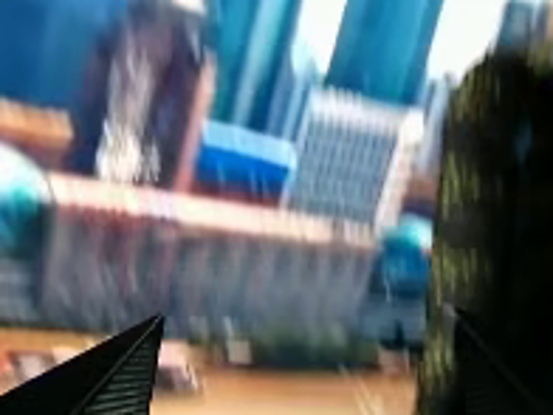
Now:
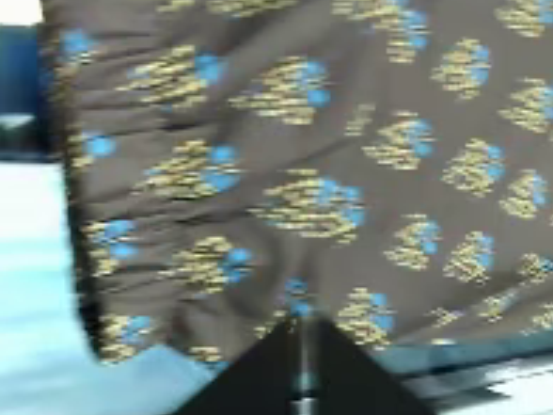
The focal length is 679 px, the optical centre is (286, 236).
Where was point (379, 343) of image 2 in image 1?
out of view
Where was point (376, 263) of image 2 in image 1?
out of view
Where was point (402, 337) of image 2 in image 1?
out of view
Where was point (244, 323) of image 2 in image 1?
out of view
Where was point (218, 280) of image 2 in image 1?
out of view
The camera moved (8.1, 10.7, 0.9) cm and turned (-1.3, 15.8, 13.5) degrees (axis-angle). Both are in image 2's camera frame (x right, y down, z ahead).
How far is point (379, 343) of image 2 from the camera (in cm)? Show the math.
In image 1: out of view, so can't triangulate
Depth: about 35.4 cm
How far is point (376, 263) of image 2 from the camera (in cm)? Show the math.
In image 1: out of view, so can't triangulate
Depth: about 34.6 cm
